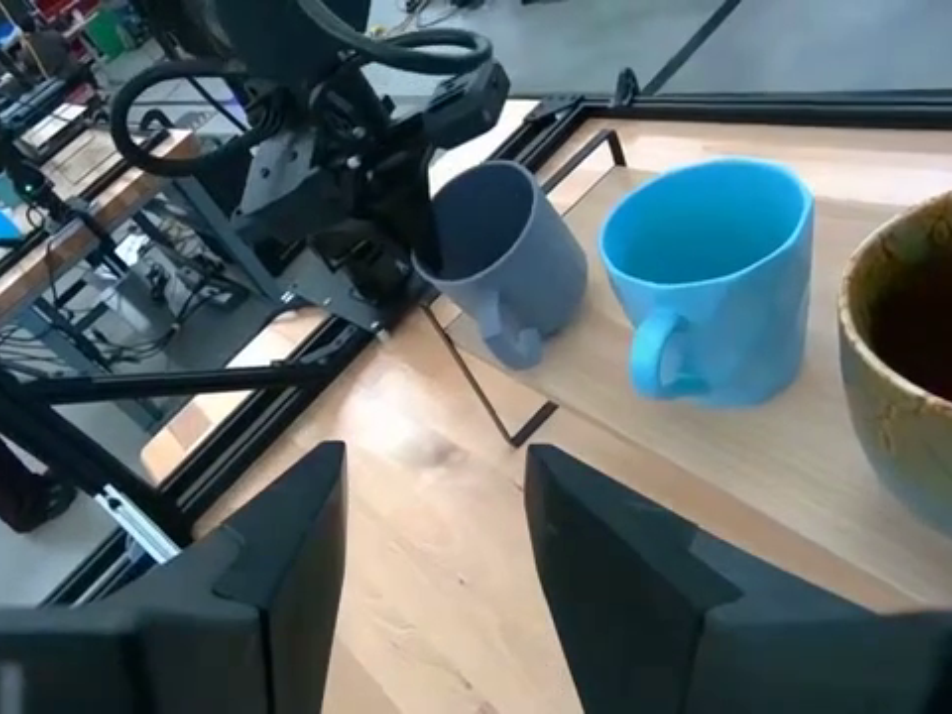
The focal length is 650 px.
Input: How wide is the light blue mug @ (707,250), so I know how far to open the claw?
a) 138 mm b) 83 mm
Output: b) 83 mm
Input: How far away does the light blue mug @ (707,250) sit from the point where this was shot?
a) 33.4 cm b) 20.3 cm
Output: a) 33.4 cm
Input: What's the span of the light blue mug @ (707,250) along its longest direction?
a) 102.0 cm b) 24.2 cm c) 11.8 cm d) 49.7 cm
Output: c) 11.8 cm
